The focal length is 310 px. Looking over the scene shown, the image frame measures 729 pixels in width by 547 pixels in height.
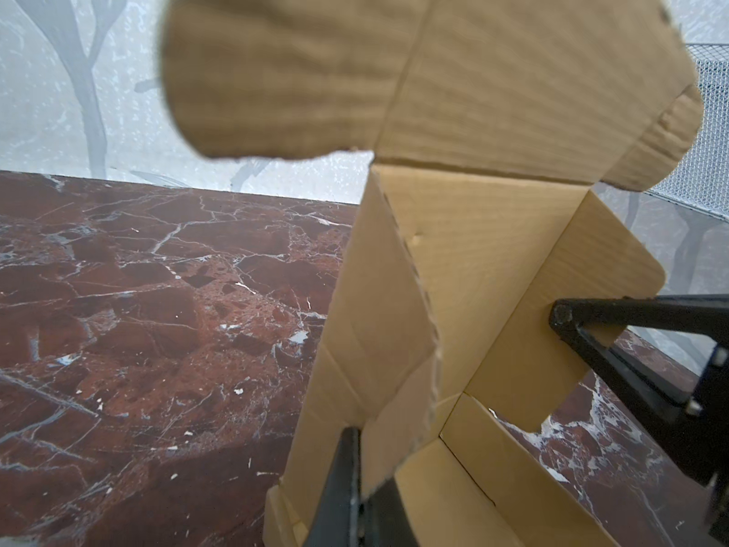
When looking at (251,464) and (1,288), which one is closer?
(251,464)

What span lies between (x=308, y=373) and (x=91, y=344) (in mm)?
171

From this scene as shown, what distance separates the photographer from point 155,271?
0.33 metres

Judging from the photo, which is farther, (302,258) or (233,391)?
(302,258)

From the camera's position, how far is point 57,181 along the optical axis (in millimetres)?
429

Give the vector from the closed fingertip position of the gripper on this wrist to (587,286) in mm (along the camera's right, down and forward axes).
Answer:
(117, -44, 65)

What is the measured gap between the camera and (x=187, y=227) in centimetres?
41.9

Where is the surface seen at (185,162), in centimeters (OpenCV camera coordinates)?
(-31.7, -18.2, 53.9)

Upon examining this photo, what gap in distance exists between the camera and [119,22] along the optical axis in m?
0.42

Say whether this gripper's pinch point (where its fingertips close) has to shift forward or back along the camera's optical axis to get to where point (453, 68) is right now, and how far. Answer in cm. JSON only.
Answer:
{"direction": "back", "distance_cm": 4.3}

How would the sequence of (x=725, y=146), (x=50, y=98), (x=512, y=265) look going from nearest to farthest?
(x=512, y=265)
(x=50, y=98)
(x=725, y=146)

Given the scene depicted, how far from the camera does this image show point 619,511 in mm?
244

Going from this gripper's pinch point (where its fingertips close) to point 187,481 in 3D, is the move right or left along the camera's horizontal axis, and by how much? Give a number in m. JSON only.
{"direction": "left", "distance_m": 0.105}

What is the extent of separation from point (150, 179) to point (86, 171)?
0.274 feet

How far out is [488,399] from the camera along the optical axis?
207 mm

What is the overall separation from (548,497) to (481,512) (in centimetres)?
4.4

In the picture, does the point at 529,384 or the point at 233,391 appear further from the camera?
the point at 233,391

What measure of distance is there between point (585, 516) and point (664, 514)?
0.15m

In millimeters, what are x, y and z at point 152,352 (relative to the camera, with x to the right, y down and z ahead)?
(-173, 60, 249)

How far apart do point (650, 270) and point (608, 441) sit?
0.806 ft

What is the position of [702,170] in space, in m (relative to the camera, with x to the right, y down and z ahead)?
(0.541, -0.154, 0.493)

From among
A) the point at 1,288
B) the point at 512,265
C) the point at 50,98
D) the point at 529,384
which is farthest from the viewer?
the point at 50,98

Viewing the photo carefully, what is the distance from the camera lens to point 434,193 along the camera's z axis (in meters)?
0.07

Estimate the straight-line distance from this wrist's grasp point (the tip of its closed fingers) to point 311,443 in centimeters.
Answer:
3.3

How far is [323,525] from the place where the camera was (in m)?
0.06

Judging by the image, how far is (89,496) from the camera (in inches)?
6.57

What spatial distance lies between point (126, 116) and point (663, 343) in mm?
948
